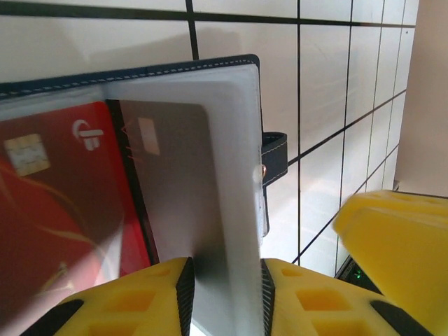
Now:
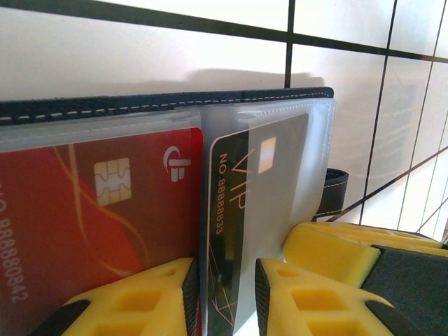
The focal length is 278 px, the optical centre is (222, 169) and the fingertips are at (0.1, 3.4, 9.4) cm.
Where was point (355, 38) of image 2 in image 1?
[260, 11]
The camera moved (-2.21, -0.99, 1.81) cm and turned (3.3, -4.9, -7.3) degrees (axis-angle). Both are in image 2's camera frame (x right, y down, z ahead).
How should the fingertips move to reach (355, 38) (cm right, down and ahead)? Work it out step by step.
Same point in image 1: (260, 11)
Lens distortion: small
Without the rotation = (260, 11) rotated by (-3.3, 4.9, 7.3) degrees = (302, 36)
Disparity in x = 302 - 355 = -53 px
Pixels from centre = 302 - 222 = 80 px
Depth = (focal length * move right - pixels from centre * move ahead) / disparity = (278 * (-2.21) - 80 * 1.81) / (-53) = (-614.38 - 144.8) / (-53) = -759.18 / (-53) = 14.3 cm
Right of the camera ≈ 6.9 cm
Down from the camera ≈ -6.9 cm
From the fingertips = (right, down, depth) - fingertips = (6.9, -6.9, 14.3) - (0.1, 3.4, 9.4) = (6.8, -10.3, 4.9) cm
Would closing now pinch that exact spot? no
